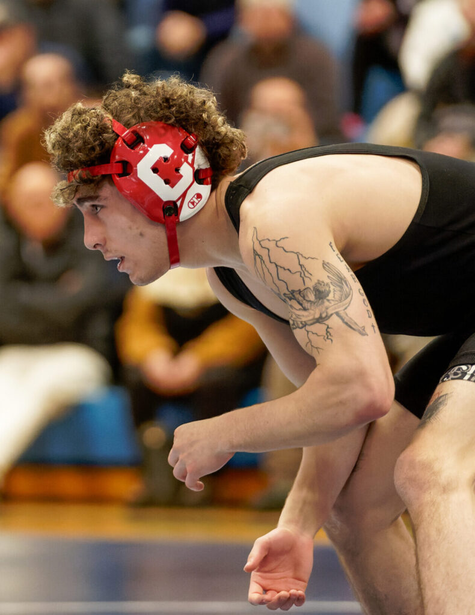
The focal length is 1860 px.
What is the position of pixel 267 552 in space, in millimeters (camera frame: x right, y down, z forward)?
(86, 698, 5297)

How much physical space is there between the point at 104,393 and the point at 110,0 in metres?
4.86

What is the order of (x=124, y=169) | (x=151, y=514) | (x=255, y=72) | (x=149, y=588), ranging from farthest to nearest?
(x=255, y=72) > (x=151, y=514) > (x=149, y=588) > (x=124, y=169)

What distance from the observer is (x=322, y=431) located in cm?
429

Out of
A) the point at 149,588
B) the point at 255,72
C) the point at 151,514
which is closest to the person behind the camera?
the point at 149,588

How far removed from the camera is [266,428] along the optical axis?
441 centimetres

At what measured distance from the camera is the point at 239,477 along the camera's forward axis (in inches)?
433

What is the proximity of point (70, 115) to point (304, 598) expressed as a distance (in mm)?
1483

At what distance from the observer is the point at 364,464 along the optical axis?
5480 millimetres

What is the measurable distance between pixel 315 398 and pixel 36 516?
21.8 feet

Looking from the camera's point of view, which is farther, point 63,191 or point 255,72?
point 255,72

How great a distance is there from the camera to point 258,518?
10.2 m

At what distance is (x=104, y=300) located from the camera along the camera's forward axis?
11.8 m

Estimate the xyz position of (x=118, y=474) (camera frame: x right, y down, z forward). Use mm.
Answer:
(-731, 1021, 11414)

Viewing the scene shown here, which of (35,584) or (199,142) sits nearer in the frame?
(199,142)

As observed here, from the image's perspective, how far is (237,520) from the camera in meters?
10.2

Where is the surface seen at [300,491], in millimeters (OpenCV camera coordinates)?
(188, 545, 5520)

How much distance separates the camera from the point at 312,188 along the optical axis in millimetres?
4449

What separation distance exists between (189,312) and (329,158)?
258 inches

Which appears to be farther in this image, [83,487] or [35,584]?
[83,487]

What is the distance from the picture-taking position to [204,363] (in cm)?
1088

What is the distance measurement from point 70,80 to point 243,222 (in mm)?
9466

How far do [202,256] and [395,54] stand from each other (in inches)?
347
